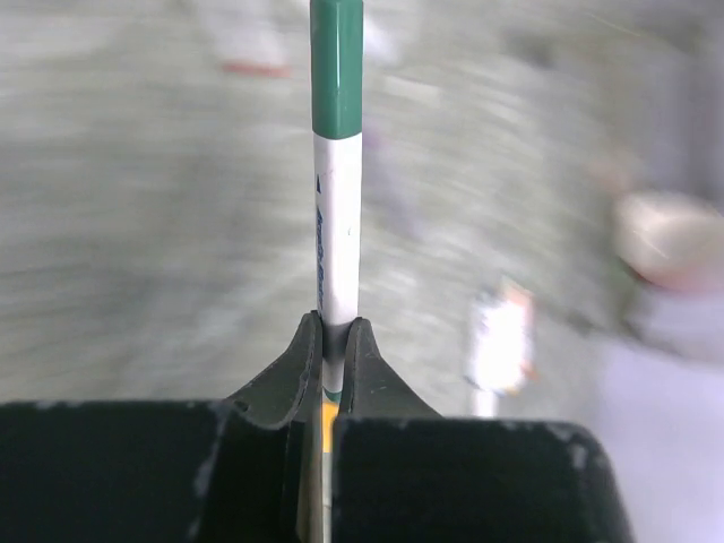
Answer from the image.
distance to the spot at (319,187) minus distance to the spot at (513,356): -326 mm
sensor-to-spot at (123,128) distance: 172 mm
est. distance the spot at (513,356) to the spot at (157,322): 343 mm
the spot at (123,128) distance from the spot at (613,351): 776 mm
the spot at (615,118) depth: 494 mm
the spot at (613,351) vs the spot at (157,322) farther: the spot at (613,351)
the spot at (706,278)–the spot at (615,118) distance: 199 mm
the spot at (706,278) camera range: 463 mm
